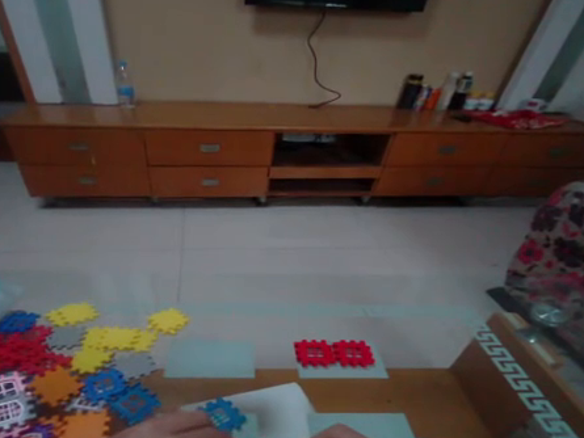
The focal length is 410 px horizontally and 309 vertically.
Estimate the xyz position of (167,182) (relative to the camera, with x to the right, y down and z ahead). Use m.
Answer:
(-0.544, -0.206, 1.786)

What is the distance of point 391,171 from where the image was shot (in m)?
1.876

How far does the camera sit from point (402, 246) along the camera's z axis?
1.761 m

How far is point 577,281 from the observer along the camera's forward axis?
1089mm

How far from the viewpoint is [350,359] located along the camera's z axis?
549mm

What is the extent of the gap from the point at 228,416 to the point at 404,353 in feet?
2.355

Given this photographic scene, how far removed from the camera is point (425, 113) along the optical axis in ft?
7.535

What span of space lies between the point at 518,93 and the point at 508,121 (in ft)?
1.104

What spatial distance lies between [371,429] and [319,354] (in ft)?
0.449

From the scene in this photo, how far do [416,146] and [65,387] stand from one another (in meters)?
1.769

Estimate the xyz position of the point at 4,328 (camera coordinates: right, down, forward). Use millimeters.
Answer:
(-429, 211, 536)

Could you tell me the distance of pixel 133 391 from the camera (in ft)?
1.473

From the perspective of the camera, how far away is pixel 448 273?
1584mm

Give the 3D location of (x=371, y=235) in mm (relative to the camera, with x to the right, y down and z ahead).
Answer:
(340, 101, 1820)

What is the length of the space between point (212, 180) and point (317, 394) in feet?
4.217

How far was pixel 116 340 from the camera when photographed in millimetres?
531

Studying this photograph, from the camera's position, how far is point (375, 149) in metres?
2.231
